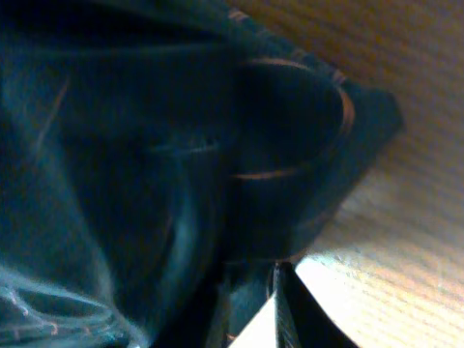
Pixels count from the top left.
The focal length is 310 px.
jaw tip to the dark garment @ (160, 143) distance: 0.050m
